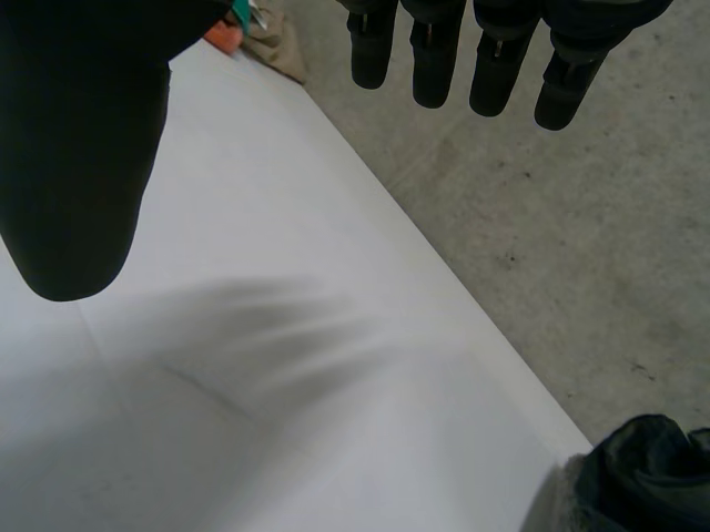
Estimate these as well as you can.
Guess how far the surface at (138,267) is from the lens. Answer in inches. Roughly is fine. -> 8
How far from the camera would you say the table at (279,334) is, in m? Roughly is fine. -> 0.25
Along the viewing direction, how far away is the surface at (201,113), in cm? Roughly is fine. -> 38
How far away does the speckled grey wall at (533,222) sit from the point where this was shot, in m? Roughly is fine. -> 0.60
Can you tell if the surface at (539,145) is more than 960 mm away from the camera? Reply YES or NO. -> NO.
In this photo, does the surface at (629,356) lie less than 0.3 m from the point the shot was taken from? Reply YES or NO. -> NO.
